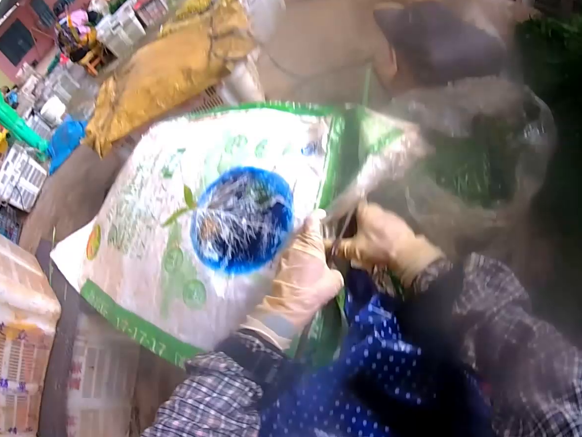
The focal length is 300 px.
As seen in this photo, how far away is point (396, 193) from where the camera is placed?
743mm

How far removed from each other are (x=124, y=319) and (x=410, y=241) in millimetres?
533

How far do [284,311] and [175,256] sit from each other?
265 mm

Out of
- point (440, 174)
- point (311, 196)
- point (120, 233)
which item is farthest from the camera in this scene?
point (440, 174)

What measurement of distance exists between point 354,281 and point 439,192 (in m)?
0.415

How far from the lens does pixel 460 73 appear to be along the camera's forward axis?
2.314 feet

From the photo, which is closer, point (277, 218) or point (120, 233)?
point (277, 218)

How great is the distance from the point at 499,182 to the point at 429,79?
0.337 meters

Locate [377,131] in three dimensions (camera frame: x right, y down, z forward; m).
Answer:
(0.128, -0.129, 0.424)

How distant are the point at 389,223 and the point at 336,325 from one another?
0.571ft

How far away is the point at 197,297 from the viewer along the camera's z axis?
0.459 m

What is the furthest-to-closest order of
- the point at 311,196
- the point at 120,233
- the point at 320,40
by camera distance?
the point at 320,40, the point at 120,233, the point at 311,196

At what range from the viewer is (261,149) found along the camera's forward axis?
52.8cm

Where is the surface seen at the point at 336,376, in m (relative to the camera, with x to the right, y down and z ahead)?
(0.049, 0.185, 0.317)

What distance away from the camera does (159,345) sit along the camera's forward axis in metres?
0.472

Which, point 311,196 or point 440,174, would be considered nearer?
point 311,196

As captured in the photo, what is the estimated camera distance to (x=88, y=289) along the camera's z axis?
62.1 centimetres

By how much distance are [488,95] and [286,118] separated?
1.936 ft

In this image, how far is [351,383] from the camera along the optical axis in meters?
0.317

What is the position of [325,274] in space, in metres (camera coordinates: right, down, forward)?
(0.040, 0.066, 0.350)

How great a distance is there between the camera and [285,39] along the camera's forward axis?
1343 millimetres

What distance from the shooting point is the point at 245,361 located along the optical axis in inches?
11.14
